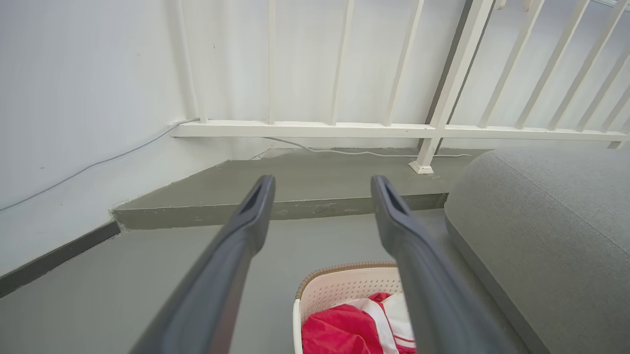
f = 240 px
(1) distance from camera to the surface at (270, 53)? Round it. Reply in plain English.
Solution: From the viewpoint of this photo, the surface at (270, 53) is 61 centimetres away.
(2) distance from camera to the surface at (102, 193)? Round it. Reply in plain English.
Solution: From the viewpoint of this photo, the surface at (102, 193) is 57 centimetres away.
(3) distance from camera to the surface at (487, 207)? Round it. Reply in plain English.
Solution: From the viewpoint of this photo, the surface at (487, 207) is 53 centimetres away.
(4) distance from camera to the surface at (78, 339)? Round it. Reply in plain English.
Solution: From the viewpoint of this photo, the surface at (78, 339) is 42 centimetres away.
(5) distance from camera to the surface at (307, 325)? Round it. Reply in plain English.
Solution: From the viewpoint of this photo, the surface at (307, 325) is 43 centimetres away.
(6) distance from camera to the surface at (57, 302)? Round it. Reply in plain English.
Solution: From the viewpoint of this photo, the surface at (57, 302) is 47 centimetres away.
